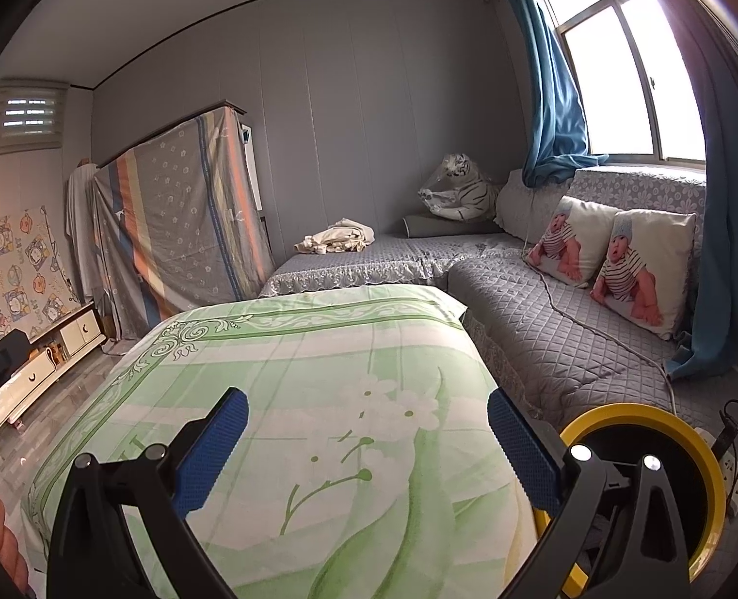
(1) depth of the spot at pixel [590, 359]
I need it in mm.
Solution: 514 millimeters
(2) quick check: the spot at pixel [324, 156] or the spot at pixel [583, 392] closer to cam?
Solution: the spot at pixel [583, 392]
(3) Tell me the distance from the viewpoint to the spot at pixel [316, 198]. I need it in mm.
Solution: 2249 millimeters
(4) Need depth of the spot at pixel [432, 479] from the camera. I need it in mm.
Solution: 222 millimeters
